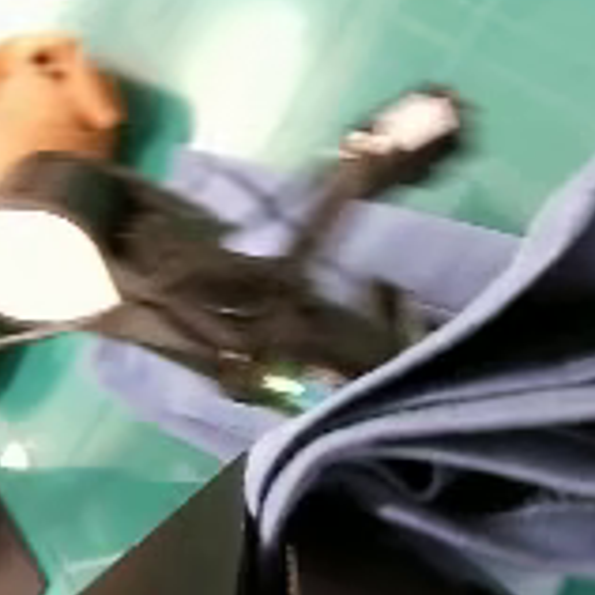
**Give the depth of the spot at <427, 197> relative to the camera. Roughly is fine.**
Roughly 19 in.

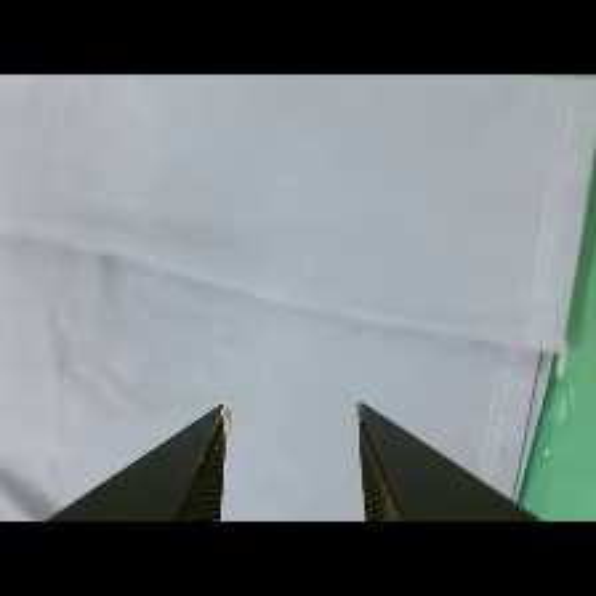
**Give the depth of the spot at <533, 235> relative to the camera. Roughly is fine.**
Roughly 13 in.

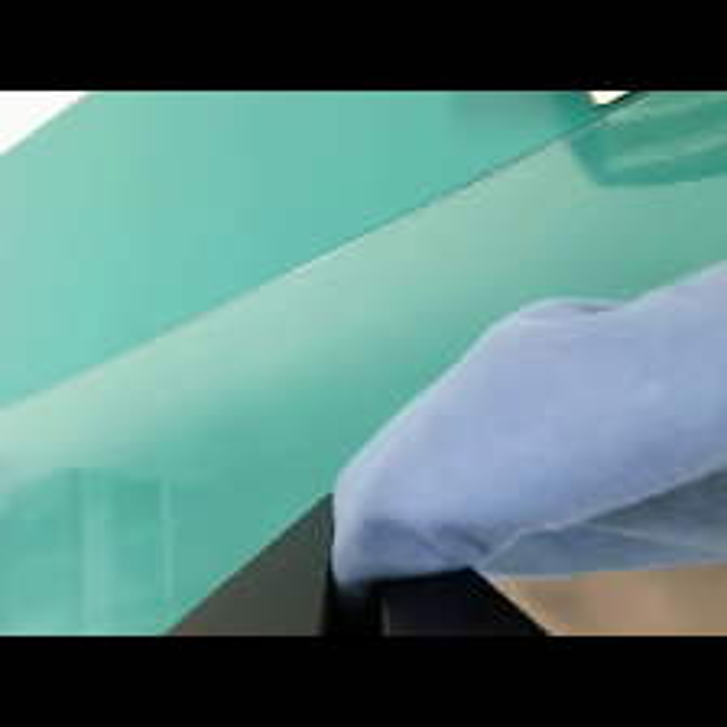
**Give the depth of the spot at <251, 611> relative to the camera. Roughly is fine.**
Roughly 4 in.

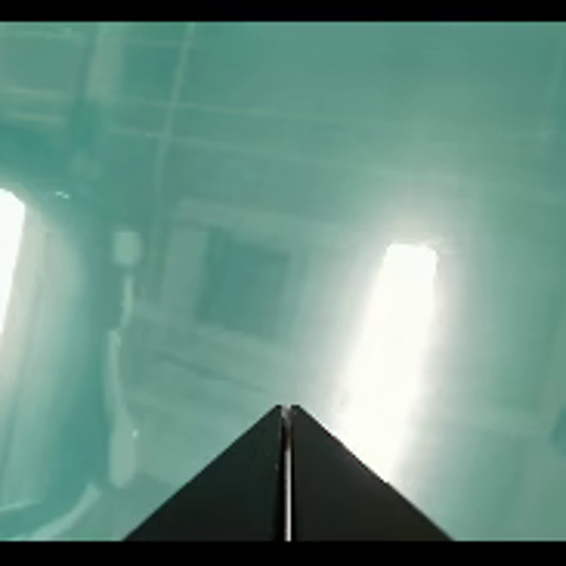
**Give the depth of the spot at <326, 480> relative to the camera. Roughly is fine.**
Roughly 5 in.

